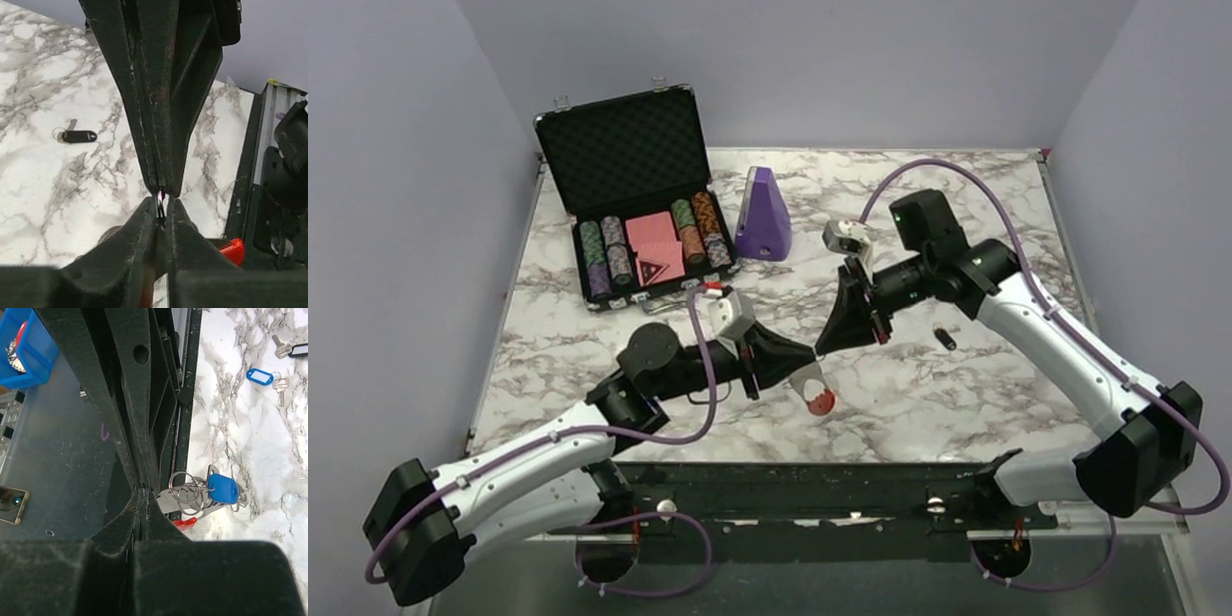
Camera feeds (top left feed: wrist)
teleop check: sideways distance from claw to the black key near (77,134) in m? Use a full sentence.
Relative to the jaws, the side-to-side position of the black key near (77,134) is 0.134 metres left.
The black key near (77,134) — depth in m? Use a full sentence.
The distance between the lens and the black key near (77,134) is 0.514 metres.
